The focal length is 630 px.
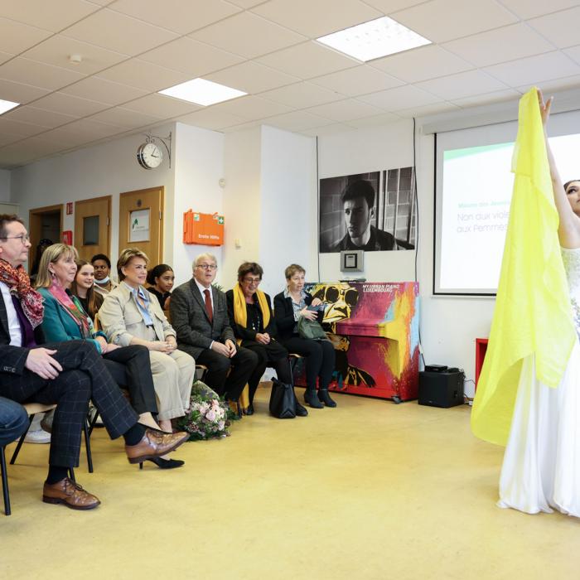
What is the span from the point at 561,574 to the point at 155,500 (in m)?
1.76

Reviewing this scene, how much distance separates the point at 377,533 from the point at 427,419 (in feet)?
8.65

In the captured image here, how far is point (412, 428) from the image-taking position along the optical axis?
15.6 feet

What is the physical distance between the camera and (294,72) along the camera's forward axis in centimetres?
506

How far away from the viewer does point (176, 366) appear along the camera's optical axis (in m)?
3.97

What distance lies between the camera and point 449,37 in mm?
4336

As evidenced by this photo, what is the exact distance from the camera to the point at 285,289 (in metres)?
5.80

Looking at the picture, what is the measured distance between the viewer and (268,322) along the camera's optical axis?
18.0 feet

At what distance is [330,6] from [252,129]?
293 centimetres

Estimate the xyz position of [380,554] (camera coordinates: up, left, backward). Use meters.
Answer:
(-1.00, -0.34, -2.40)

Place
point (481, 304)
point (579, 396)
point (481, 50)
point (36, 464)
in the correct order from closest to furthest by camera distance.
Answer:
point (579, 396), point (36, 464), point (481, 50), point (481, 304)

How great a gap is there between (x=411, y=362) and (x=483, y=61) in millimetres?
2762

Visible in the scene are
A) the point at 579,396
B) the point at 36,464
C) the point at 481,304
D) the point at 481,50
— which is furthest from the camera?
the point at 481,304

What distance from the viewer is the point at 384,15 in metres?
4.03

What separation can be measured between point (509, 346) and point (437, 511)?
833 millimetres

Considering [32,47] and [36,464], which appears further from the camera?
[32,47]

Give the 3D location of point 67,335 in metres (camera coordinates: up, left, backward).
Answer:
(-0.25, 1.20, -3.42)

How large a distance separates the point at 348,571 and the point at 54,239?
7.79m

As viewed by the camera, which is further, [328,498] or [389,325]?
[389,325]

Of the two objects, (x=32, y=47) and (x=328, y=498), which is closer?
(x=328, y=498)

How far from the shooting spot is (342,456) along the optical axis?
390 centimetres

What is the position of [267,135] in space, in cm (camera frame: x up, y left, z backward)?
(164, 24, -671)

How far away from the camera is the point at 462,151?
6.05m
